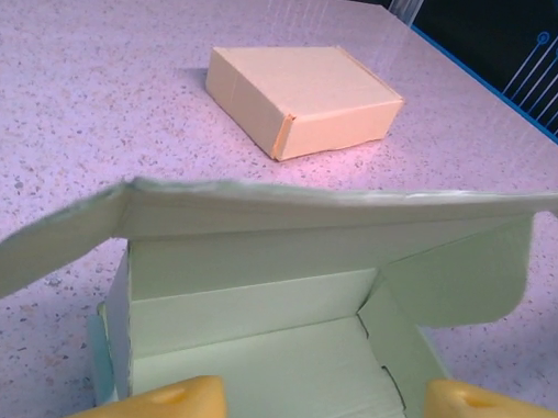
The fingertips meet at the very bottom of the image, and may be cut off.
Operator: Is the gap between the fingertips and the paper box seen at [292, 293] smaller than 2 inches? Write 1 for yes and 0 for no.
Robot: 0
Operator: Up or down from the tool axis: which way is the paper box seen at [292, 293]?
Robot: down
